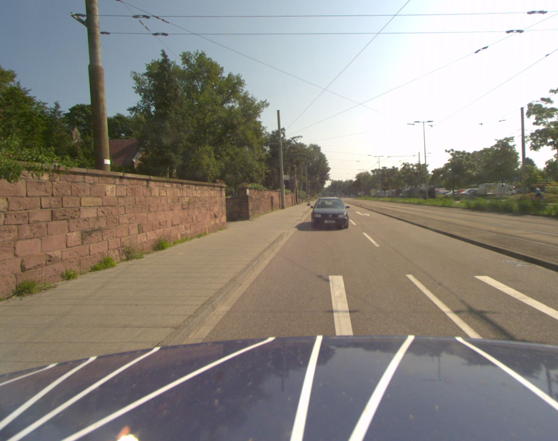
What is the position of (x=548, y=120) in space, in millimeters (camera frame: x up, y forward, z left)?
(8505, 19482, -23271)

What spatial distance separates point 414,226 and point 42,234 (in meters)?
13.4

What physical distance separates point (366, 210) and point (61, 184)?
2431 centimetres

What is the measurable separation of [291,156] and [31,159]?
3905 cm

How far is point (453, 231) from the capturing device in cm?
1012

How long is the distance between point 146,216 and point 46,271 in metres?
2.64

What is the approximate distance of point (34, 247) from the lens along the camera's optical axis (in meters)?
4.88

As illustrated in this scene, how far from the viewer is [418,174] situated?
60.0 m

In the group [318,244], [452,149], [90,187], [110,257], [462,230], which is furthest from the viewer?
[452,149]

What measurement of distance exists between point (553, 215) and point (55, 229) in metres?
18.8

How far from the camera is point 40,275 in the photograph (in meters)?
4.97

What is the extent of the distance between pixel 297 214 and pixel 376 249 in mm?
13413

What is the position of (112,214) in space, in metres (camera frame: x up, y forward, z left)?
(0.15, 6.36, 3.43)

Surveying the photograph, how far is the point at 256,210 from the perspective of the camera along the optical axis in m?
19.3

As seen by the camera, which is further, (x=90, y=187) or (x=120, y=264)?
(x=120, y=264)

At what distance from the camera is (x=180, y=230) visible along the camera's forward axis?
29.5 feet

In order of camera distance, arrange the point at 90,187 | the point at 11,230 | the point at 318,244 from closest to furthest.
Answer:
1. the point at 11,230
2. the point at 90,187
3. the point at 318,244

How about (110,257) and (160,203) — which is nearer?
(110,257)

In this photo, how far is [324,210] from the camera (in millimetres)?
12512

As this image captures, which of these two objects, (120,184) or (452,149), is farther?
(452,149)

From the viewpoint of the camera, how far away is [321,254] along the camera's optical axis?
7.62 metres

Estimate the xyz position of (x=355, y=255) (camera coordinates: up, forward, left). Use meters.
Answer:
(-0.96, 7.44, -2.20)

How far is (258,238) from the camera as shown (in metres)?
10.2
